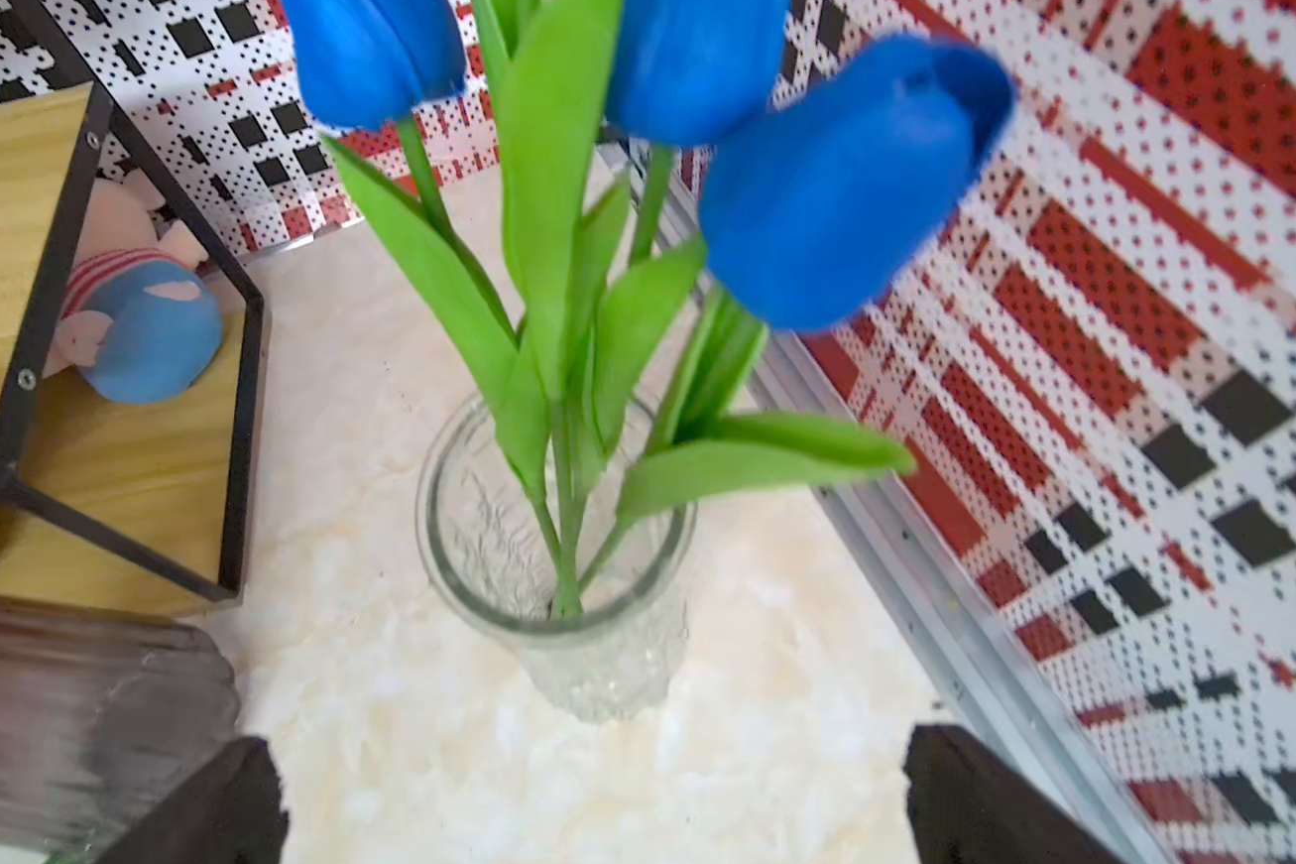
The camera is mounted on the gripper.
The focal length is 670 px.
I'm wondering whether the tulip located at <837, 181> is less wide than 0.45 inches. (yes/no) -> no
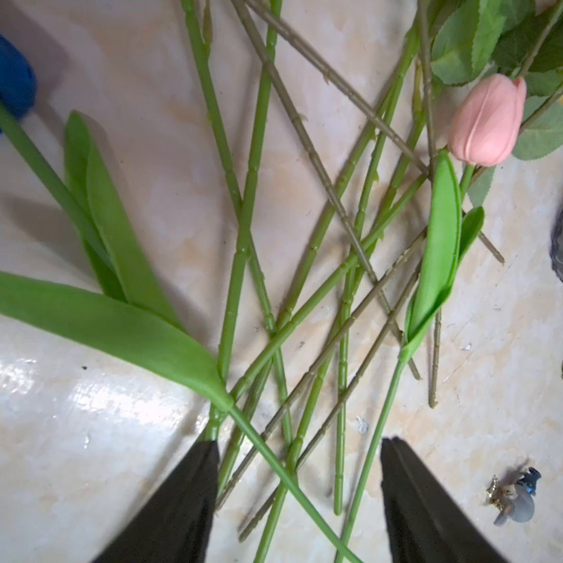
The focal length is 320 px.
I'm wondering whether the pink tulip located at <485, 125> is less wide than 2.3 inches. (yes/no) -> yes
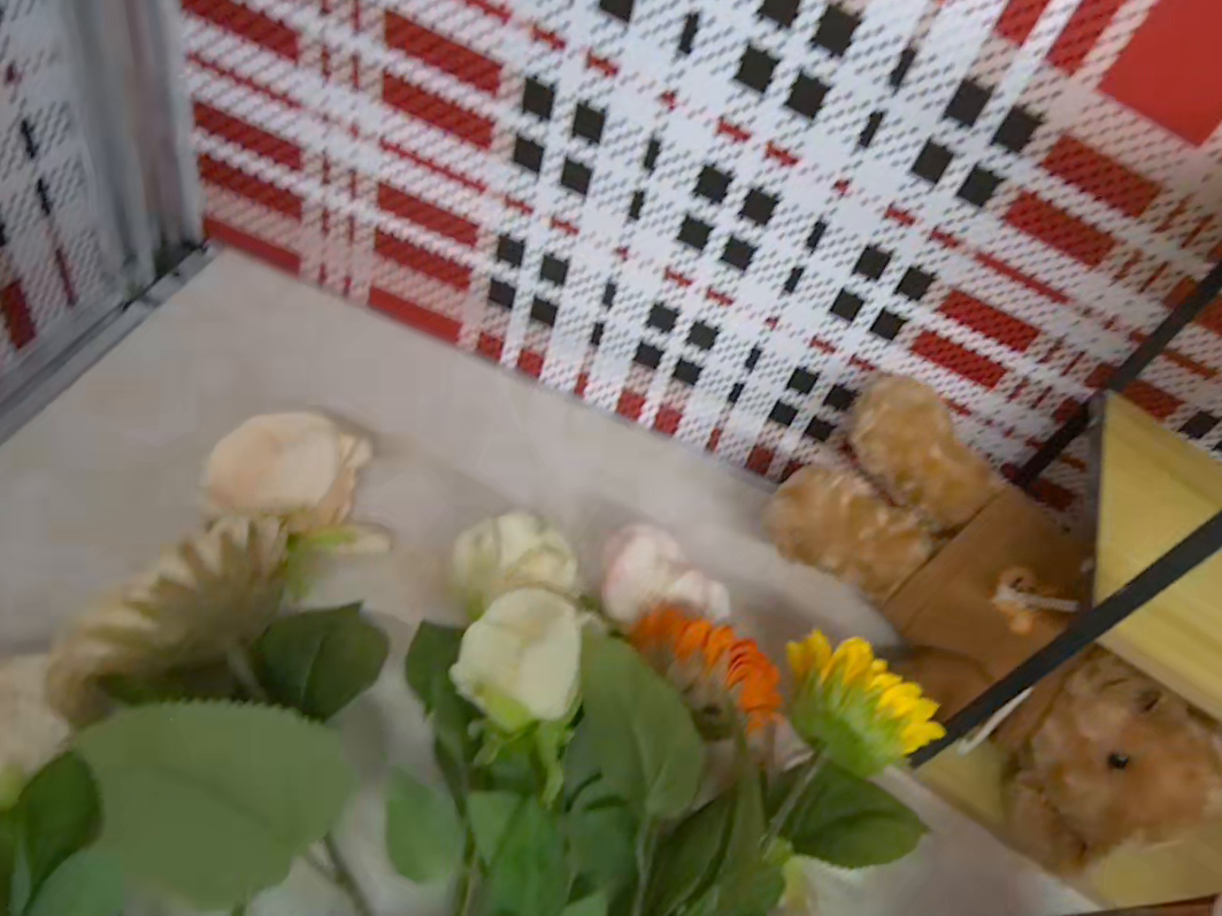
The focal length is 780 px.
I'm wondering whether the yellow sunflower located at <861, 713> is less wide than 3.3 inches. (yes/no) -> yes
